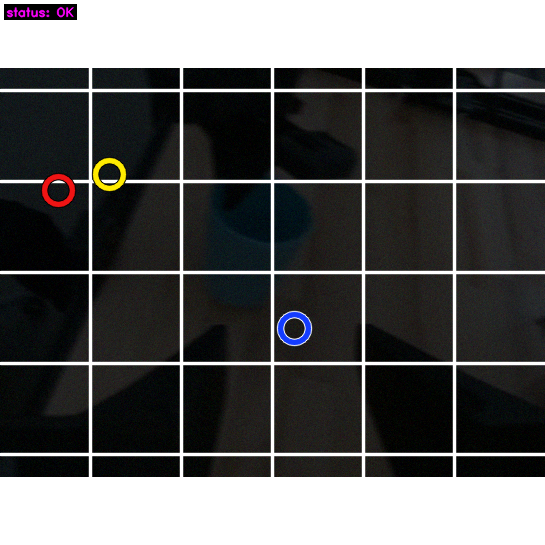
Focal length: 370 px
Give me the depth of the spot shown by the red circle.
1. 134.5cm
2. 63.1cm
1

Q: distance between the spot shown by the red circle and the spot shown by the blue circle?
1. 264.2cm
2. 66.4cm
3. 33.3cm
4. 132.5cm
4

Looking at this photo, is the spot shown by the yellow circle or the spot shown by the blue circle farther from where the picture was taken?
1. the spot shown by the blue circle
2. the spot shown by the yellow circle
2

